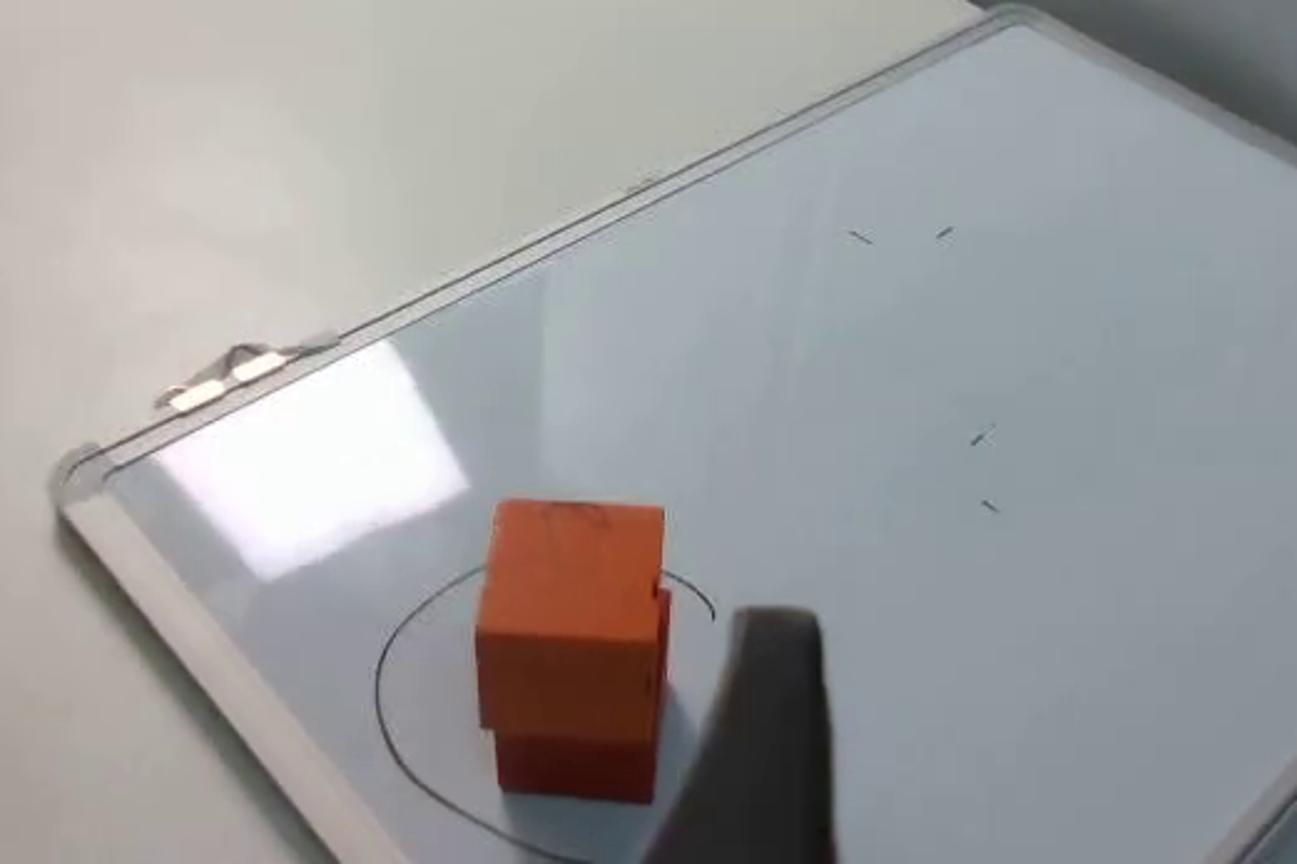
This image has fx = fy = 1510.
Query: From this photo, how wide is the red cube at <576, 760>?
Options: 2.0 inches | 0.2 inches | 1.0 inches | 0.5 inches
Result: 2.0 inches
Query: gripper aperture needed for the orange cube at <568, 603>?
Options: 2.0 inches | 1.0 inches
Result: 2.0 inches
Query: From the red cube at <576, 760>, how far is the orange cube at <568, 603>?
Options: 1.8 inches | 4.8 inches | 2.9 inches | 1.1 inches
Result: 2.9 inches
